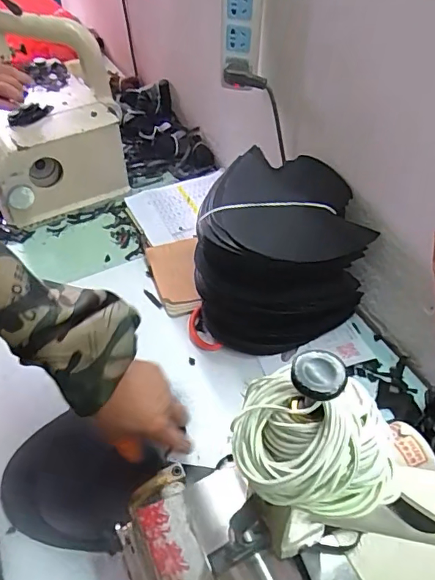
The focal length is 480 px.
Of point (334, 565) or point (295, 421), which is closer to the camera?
point (295, 421)

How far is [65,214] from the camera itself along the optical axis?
2.791 feet

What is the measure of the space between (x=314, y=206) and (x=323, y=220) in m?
0.020

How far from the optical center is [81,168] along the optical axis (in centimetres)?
86.0

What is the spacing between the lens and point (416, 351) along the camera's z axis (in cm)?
63.6

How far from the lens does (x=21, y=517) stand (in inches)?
19.63

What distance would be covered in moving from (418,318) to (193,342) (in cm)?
29.2

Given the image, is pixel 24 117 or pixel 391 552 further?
pixel 24 117

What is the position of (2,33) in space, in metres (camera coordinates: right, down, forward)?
(-0.372, -0.442, 0.840)

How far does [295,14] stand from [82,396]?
52.2 cm

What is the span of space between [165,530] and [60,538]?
7.36 inches

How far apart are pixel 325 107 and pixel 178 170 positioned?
1.062 ft

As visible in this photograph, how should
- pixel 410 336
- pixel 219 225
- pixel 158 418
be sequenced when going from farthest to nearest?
pixel 410 336
pixel 219 225
pixel 158 418

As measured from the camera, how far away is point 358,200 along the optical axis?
64.1 cm

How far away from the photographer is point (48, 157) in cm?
80.1

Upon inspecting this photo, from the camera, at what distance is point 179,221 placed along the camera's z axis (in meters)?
0.845

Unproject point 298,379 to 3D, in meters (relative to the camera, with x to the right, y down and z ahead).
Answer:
(0.032, 0.036, 0.194)

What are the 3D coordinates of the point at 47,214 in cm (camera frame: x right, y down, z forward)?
(-29.7, -13.0, 84.2)

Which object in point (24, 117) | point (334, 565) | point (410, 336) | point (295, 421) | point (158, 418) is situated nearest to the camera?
point (295, 421)

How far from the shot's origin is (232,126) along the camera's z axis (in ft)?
4.135

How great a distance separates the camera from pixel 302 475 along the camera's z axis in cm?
20.6

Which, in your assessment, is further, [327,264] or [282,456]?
[327,264]

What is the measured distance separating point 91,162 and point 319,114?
0.392 meters
